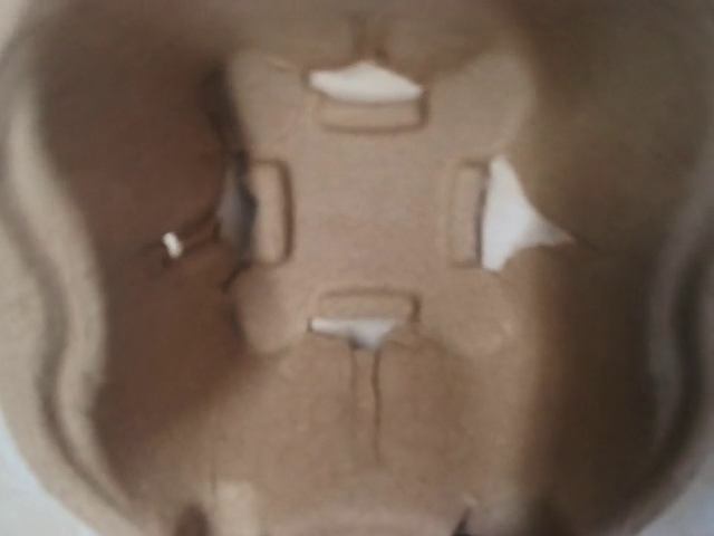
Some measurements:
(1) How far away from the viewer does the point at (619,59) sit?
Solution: around 0.070 metres
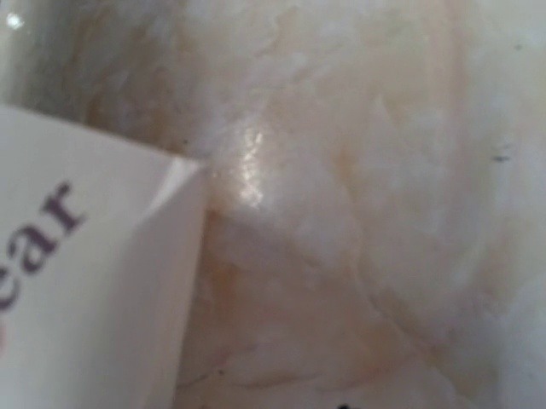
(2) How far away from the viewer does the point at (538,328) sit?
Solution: around 0.104 metres
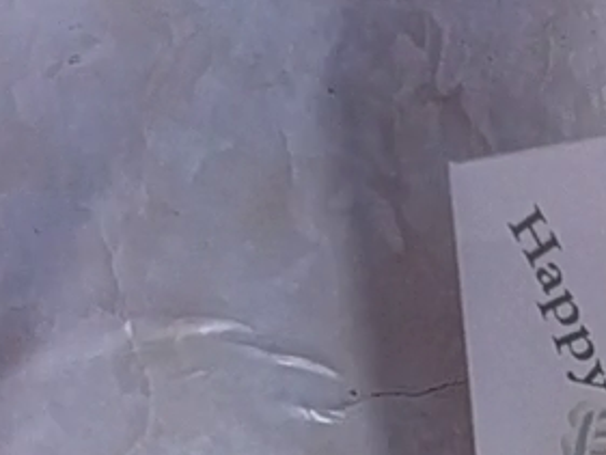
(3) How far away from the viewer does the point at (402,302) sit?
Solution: around 0.226 metres
